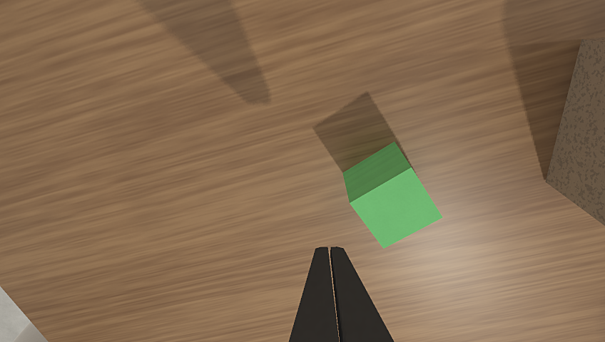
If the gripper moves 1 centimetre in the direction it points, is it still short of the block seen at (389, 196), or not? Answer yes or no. yes
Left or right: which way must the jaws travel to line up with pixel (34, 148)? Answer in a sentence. Aligning the TCP with pixel (34, 148) requires a shift to the left.
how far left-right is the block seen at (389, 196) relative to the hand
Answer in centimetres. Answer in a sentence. The TCP must translate sideways to align with the block seen at (389, 196), by 2.6 centimetres to the right.
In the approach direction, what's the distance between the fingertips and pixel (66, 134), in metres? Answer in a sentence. The approach-axis offset between the TCP and pixel (66, 134) is 0.053 metres.
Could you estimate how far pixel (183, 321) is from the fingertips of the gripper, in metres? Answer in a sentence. The separation between the fingertips and pixel (183, 321) measures 0.135 metres.
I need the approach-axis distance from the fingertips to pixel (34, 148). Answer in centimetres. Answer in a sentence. The along-axis distance from the fingertips to pixel (34, 148) works out to 5.3 centimetres.
